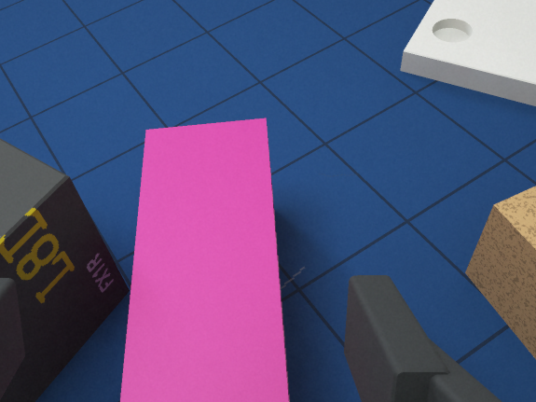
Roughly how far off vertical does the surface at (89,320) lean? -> About 0 degrees
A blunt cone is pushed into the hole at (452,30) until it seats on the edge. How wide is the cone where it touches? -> About 0.7 inches
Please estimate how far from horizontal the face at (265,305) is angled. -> About 0 degrees
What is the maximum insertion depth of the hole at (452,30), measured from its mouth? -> About 0.2 inches
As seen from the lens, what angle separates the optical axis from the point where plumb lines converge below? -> About 37 degrees
